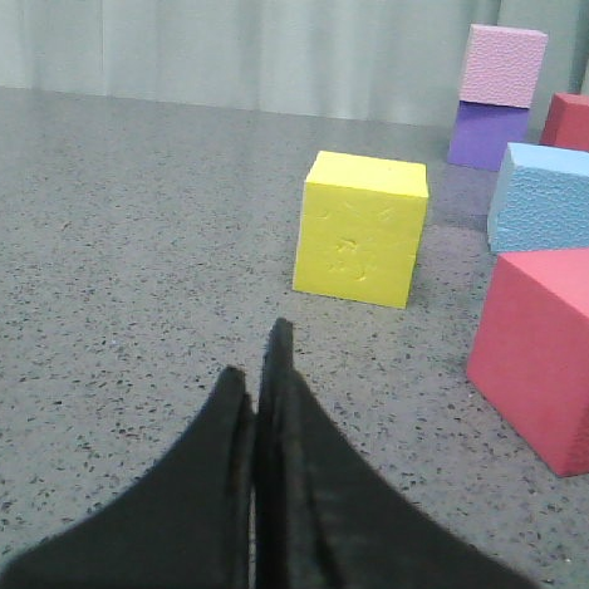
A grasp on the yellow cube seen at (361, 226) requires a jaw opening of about 6.0 centimetres.
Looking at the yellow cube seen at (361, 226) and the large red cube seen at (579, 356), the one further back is the yellow cube.
